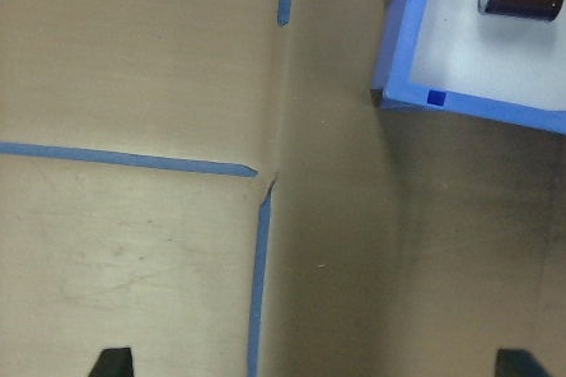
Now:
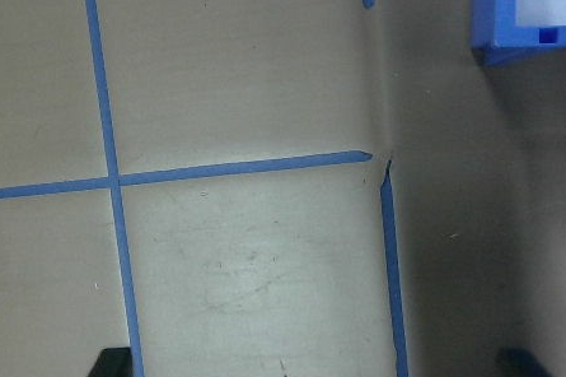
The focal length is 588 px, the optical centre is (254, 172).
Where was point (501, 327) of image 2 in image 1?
[349, 360]
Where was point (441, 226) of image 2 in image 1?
[312, 254]
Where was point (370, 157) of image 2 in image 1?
[255, 174]
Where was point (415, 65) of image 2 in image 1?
[316, 92]
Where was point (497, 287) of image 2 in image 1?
[352, 321]
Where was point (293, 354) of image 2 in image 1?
[142, 357]
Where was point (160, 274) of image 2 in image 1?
[17, 254]
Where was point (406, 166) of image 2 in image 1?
[289, 189]
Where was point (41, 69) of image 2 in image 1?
out of view
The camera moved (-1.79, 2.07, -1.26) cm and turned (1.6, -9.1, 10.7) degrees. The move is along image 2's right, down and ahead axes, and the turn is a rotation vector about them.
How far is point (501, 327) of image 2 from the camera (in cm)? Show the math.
In image 1: (349, 360)
Lens distortion: small
Without the rotation = (349, 360) rotated by (-1.6, 9.1, -10.7) degrees = (486, 356)
Shift in y = 356 - 327 = 29 px
Pixels from centre = 356 - 172 = 184 px
Depth = (focal length * move down - pixels from centre * move ahead) / shift = (588 * 2.07 - 184 * (-1.26)) / 29 = (1217.16 - (-231.84)) / 29 = 1449 / 29 = 50.0 cm
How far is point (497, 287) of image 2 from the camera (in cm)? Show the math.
In image 1: (352, 321)
Lens distortion: small
Without the rotation = (352, 321) rotated by (-1.6, 9.1, -10.7) degrees = (482, 315)
Shift in y = 315 - 287 = 28 px
Pixels from centre = 315 - 172 = 143 px
Depth = (focal length * move down - pixels from centre * move ahead) / shift = (588 * 2.07 - 143 * (-1.26)) / 28 = (1217.16 - (-180.18)) / 28 = 1397.34 / 28 = 49.9 cm
